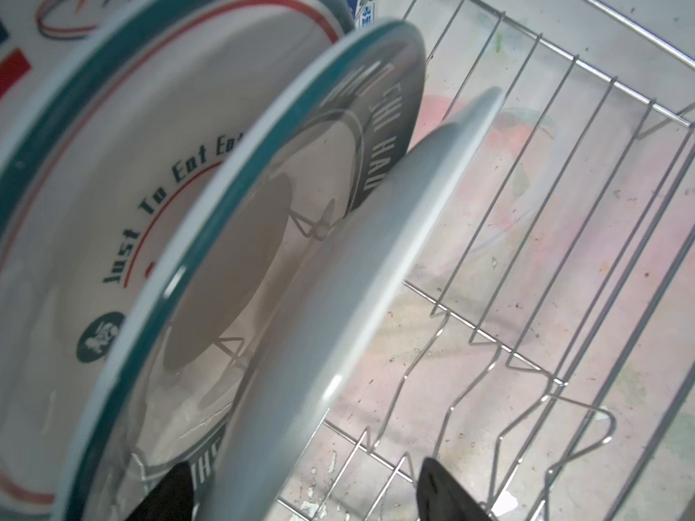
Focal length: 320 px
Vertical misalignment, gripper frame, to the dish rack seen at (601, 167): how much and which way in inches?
2.2 inches up.
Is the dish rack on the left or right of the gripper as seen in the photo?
I'm going with right.
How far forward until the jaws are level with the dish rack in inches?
Close to 7.9 inches.
